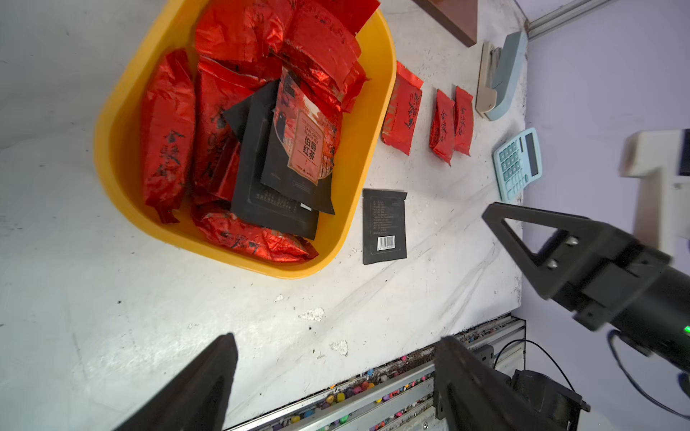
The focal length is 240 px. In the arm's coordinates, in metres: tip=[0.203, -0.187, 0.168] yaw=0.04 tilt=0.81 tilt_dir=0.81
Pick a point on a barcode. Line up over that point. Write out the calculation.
Barcode: pixel (386, 241)
Where the gripper would land: (236, 282)
Error right in the image ≈ 0.187 m
Error up in the image ≈ 0.028 m
Image right, in the arm's axes = (cos(yaw), sin(yaw)) = (cos(0.04), sin(0.04)) = (0.999, 0.040)
Image up, in the arm's axes = (-sin(yaw), cos(yaw)) = (-0.040, 0.999)
Move = error right × image right + error up × image up = 0.187 × (0.999, 0.040) + 0.028 × (-0.040, 0.999) = (0.186, 0.035) m
Goal = tip + move = (0.203, -0.187) + (0.186, 0.035) = (0.389, -0.152) m
Length of the move = √(0.186² + 0.035²) = 0.189 m
Lined up before the move (within 0.02 m)? 0.189 ≥ 0.02, so no
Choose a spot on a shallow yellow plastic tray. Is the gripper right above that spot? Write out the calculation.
Shallow yellow plastic tray: pixel (171, 33)
Where the gripper would land: (236, 282)
Error right in the image ≈ -0.055 m
Error up in the image ≈ 0.149 m
Image right, in the arm's axes = (cos(yaw), sin(yaw)) = (cos(0.04), sin(0.04)) = (0.999, 0.040)
Image up, in the arm's axes = (-sin(yaw), cos(yaw)) = (-0.040, 0.999)
Move = error right × image right + error up × image up = -0.055 × (0.999, 0.040) + 0.149 × (-0.040, 0.999) = (-0.061, 0.147) m
Goal = tip + move = (0.203, -0.187) + (-0.061, 0.147) = (0.142, -0.040) m
Length of the move = √((-0.061)² + 0.147²) = 0.159 m
Lined up (within 0.02 m)? 0.159 ≥ 0.02, so no
